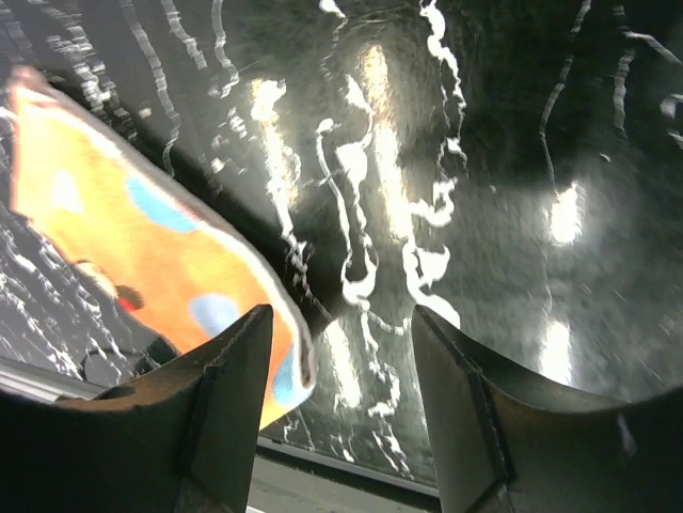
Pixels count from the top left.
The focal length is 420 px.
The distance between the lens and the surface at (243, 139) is 21 cm.
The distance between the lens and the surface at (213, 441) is 9 cm.
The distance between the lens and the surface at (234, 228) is 25 cm.
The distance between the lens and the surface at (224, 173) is 22 cm.
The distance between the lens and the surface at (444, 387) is 10 cm.
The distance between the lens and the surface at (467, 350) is 10 cm.
